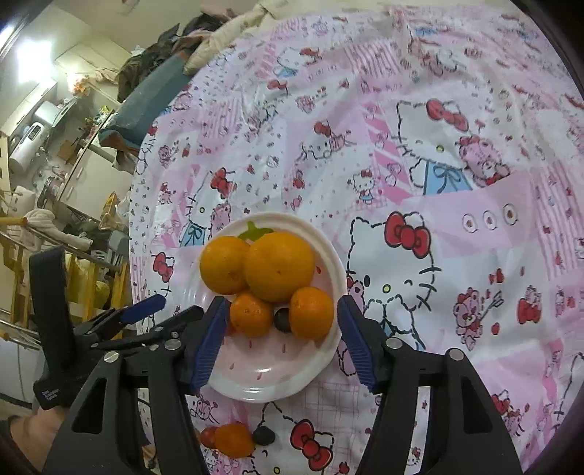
**I need the depth offset of point (292, 134) relative to point (221, 322), please. In cm, please. Reply in plain English.**
Point (292, 134) is 17.3 cm farther back.

**What's the depth to point (283, 236), in cm? Reply in plain English.**
19.8 cm, roughly.

**camera to point (326, 401) distance pls
In cm, please. Reply in plain English.**
Approximately 15.9 cm.

**Could you check which is nearer to the camera, point (156, 181) or point (441, 86)? Reply in plain English.**
point (441, 86)

**How distant is point (221, 322) from point (156, 181), in cm? Reply in plain English.**
Straight line: 42.8 cm.

